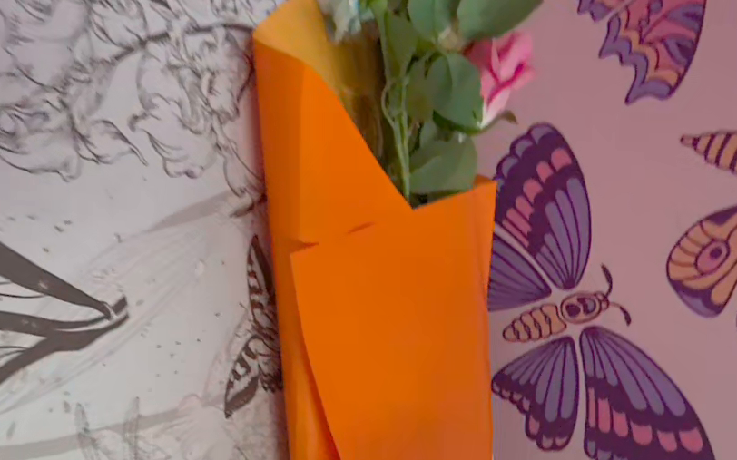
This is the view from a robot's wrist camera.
Q: How far from the camera would you say point (x=44, y=170) is in m? A rough figure will do.
A: 0.21 m
Q: Please identify which of point (x=591, y=327) and point (x=412, y=72) is nearest the camera.
A: point (x=412, y=72)
Q: Point (x=591, y=327) to point (x=570, y=385), how far in m? A rough figure will do.
A: 0.05 m
Q: Ranking point (x=10, y=233) and point (x=376, y=261) by distance from the camera, which comes out farther?
A: point (x=376, y=261)
